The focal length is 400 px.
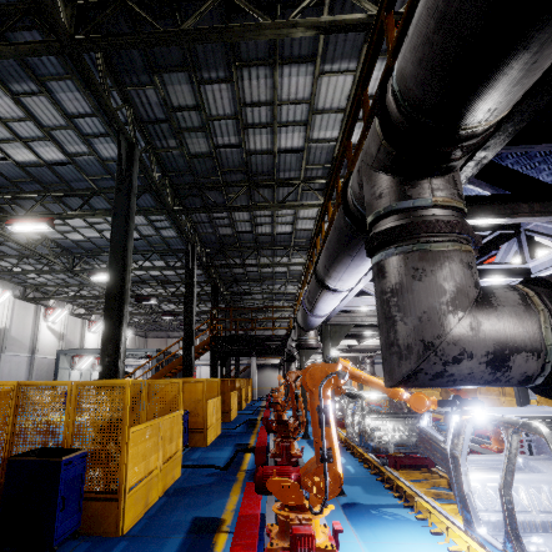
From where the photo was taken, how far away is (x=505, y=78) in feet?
4.55

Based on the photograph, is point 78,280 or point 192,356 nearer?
point 192,356

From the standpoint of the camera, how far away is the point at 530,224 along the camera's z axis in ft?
16.6

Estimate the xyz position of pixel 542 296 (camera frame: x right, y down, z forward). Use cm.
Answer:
(122, 9, 199)

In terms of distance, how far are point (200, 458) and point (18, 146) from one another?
36.0 feet

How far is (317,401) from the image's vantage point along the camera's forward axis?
489 cm

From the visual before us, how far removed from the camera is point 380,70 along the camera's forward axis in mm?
9511

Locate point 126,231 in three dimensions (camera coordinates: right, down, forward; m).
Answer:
(-3.54, -1.05, 9.05)

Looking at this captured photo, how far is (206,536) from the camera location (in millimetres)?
6070

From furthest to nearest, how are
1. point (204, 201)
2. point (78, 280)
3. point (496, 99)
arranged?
point (78, 280), point (204, 201), point (496, 99)

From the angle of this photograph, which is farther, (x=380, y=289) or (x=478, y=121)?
(x=380, y=289)

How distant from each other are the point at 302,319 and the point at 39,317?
98.2ft

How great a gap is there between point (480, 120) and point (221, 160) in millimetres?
12076

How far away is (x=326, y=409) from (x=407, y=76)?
3899mm

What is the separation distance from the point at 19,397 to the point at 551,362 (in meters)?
7.32

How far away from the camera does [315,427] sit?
192 inches

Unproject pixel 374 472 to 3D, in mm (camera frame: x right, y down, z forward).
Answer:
(2304, 4742, 10177)

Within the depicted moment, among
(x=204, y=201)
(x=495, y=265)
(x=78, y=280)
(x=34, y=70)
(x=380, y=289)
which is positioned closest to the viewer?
(x=380, y=289)

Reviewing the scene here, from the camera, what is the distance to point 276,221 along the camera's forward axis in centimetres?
1846

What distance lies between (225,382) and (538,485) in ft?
58.4

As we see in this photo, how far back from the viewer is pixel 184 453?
12520 millimetres

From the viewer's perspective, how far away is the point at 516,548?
4.11m
